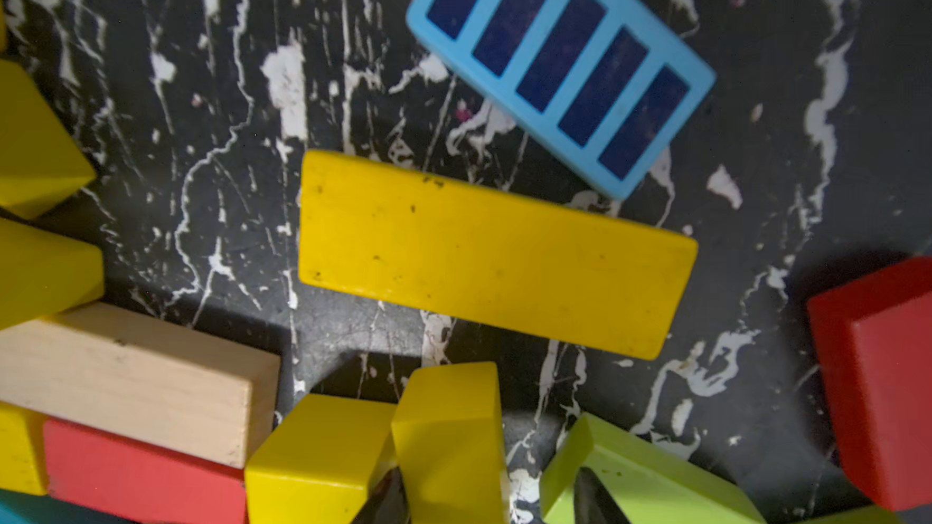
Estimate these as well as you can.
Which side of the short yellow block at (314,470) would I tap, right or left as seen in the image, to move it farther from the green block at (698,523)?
right

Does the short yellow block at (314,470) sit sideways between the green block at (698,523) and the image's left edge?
yes

